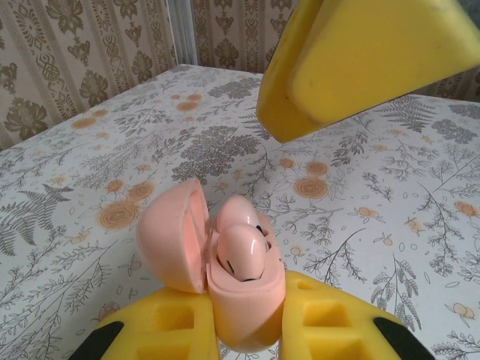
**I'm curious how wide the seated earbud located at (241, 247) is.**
about 1.3 centimeters

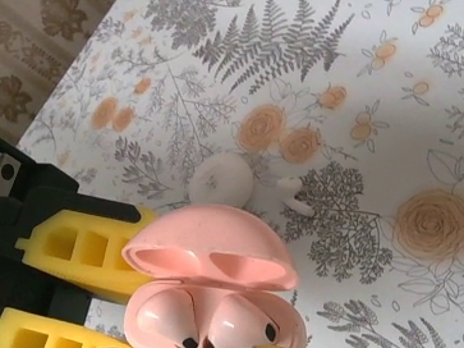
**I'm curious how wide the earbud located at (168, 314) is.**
about 1.5 centimeters

